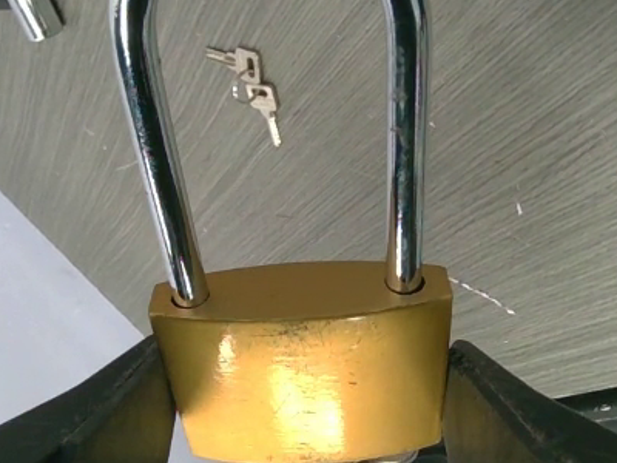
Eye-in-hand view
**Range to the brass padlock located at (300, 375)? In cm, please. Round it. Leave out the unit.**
13

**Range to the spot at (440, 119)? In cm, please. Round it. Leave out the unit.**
32

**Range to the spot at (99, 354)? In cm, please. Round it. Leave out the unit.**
79

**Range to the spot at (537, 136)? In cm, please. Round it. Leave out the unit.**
29

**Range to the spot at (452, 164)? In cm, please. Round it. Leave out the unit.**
33

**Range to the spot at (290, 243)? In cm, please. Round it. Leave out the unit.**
45

